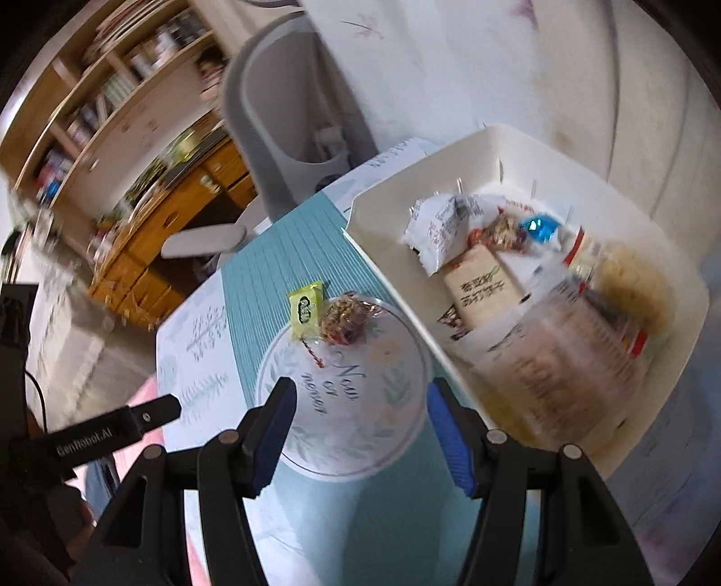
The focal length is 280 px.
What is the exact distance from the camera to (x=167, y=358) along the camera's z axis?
16.24 inches

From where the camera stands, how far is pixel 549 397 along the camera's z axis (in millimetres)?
127

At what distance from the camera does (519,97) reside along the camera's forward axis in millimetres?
192

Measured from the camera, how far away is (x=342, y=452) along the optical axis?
9.55 inches

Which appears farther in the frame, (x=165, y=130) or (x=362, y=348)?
(x=165, y=130)

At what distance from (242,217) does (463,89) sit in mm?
850

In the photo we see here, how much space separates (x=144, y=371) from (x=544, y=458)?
5.523 feet

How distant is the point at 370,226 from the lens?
295mm

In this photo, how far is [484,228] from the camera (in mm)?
258

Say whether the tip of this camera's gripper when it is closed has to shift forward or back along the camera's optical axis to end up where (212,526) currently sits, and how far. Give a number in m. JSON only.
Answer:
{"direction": "back", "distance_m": 0.089}

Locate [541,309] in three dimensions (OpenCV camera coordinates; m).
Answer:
(0.117, 0.000, 0.152)

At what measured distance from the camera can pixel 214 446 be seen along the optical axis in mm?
68

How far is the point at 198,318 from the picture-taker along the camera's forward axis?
42.0cm

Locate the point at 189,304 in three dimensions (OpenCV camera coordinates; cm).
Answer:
(-32.7, -1.1, 45.1)

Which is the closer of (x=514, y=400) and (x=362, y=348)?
(x=514, y=400)

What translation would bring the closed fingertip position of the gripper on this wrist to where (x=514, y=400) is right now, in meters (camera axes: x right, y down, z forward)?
(0.090, 0.017, 0.011)

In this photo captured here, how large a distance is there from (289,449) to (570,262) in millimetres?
344

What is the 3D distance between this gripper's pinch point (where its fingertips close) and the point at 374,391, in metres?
0.139

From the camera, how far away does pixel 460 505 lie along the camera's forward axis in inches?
7.20

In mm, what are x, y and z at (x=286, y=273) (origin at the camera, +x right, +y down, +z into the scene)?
(-107, -52, 381)

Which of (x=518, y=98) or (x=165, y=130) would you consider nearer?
(x=518, y=98)

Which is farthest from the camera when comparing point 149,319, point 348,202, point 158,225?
point 149,319

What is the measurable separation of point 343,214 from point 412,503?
37.8 centimetres

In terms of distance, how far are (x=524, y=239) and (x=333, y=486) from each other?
1.027 feet

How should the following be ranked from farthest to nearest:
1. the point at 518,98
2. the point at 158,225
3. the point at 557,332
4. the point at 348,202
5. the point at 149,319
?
the point at 149,319, the point at 158,225, the point at 348,202, the point at 518,98, the point at 557,332

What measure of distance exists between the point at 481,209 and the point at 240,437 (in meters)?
0.261

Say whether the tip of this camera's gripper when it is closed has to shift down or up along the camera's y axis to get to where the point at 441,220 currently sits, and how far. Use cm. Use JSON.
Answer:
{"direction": "up", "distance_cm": 12.1}
